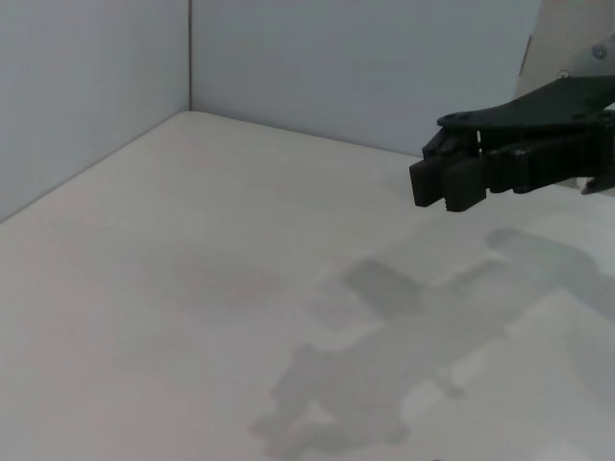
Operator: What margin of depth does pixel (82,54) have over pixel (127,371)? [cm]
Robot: 15.6
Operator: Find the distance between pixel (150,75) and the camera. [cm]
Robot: 61.1
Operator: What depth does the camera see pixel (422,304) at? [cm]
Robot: 42.5
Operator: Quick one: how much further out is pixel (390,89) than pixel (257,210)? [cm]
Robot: 11.3
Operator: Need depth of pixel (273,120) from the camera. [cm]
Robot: 69.7
